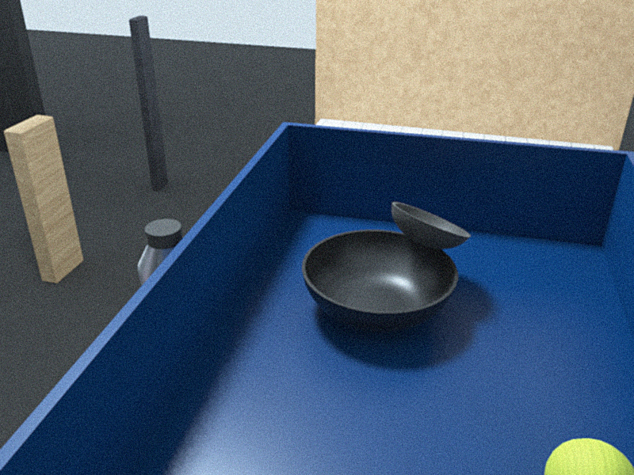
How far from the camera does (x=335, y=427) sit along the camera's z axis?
1.553ft

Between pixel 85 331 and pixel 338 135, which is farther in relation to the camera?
pixel 85 331

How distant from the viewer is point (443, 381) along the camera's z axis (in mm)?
519

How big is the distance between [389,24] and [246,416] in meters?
0.752

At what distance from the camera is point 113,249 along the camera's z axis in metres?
2.150

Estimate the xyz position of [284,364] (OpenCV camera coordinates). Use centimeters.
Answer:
(-2.9, 11.2, 53.7)

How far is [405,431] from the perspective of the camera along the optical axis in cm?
47.1

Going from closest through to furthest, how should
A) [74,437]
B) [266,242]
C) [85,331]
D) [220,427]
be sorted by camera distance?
[74,437]
[220,427]
[266,242]
[85,331]

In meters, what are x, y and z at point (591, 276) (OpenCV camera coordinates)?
(0.300, 0.043, 0.664)

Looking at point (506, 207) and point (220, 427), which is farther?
point (506, 207)

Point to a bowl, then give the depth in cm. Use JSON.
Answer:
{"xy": [379, 279], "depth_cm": 64.5}

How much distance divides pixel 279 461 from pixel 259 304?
197 mm

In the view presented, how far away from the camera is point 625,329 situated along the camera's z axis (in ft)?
1.914

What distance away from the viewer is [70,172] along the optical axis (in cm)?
274.0

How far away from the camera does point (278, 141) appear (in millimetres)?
706

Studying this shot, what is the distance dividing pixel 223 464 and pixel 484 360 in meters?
0.246

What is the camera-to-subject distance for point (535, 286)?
0.647 m

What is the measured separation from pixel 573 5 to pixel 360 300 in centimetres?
63.2
